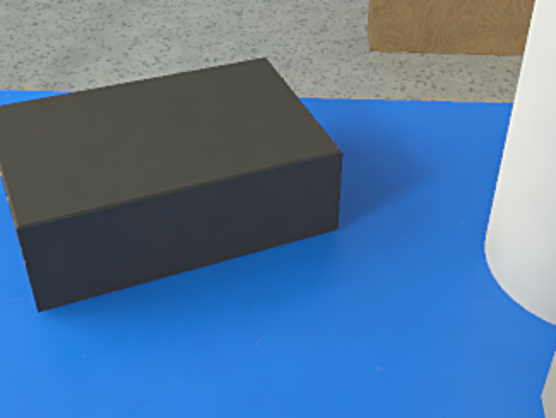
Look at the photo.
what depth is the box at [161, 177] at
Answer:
10.9 in or so.
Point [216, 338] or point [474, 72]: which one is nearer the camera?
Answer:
Going with point [216, 338].
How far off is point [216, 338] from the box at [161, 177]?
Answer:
2.2 in or so.
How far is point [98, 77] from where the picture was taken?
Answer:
Depth: 79.3 in.
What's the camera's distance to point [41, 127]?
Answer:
11.8 in from the camera.
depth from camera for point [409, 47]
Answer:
Maybe 83.4 in.
